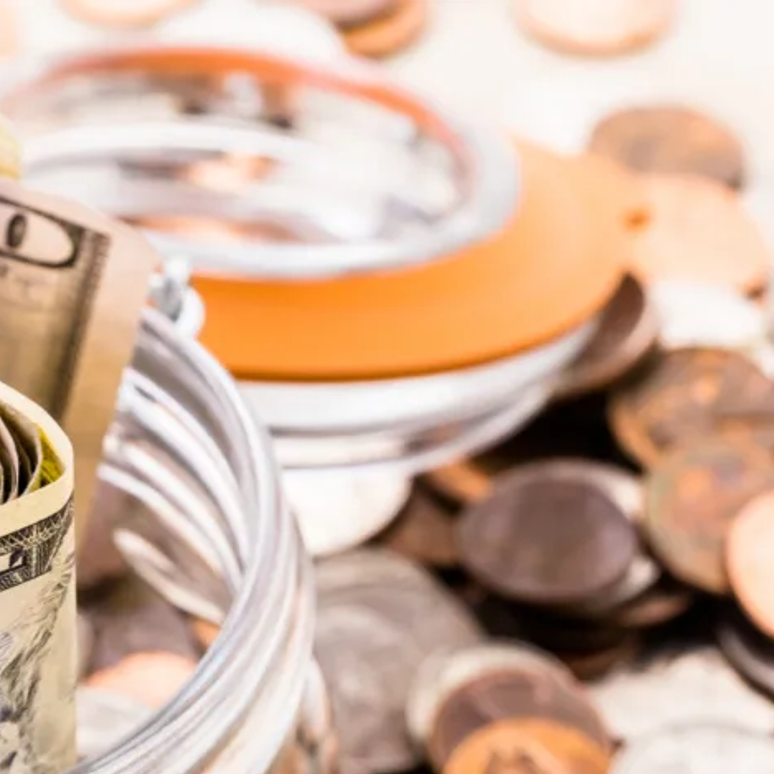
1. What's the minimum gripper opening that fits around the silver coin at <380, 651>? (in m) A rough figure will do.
Around 0.03 metres
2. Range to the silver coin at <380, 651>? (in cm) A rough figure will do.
Around 32 centimetres
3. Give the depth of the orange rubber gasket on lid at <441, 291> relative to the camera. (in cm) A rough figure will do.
Around 33 centimetres
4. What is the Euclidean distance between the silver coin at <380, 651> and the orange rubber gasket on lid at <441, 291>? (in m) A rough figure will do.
Around 0.05 metres
